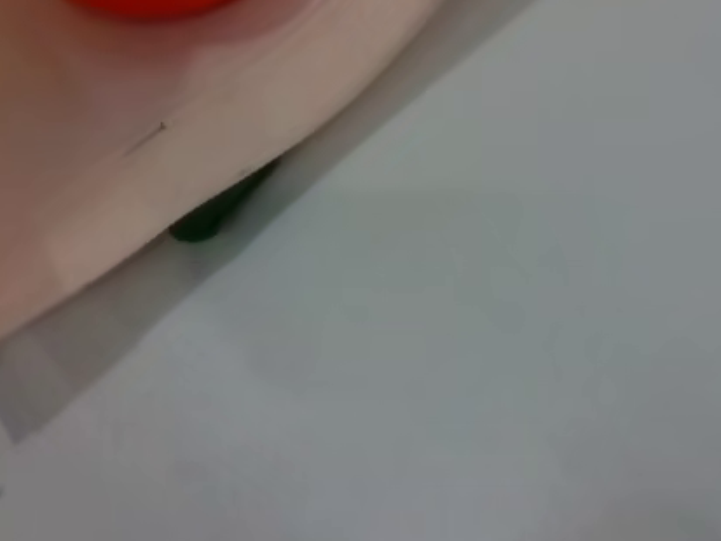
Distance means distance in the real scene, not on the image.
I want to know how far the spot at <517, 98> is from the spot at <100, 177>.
Around 10.9 cm.
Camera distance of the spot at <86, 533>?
Around 25.3 cm.
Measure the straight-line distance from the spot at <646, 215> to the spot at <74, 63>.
Around 16.5 cm.
